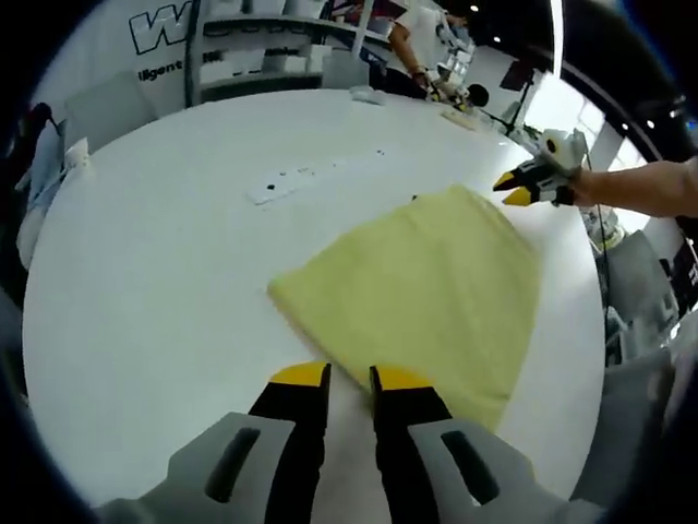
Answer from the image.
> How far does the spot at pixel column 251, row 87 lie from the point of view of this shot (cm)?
Around 154.5 cm
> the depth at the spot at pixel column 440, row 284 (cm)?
Around 21.5 cm
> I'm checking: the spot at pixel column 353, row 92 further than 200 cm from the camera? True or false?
False
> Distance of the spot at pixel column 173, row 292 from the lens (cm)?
Around 15.5 cm
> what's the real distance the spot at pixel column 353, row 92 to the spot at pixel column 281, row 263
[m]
Around 0.806 m
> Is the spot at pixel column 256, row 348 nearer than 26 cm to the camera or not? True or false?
True
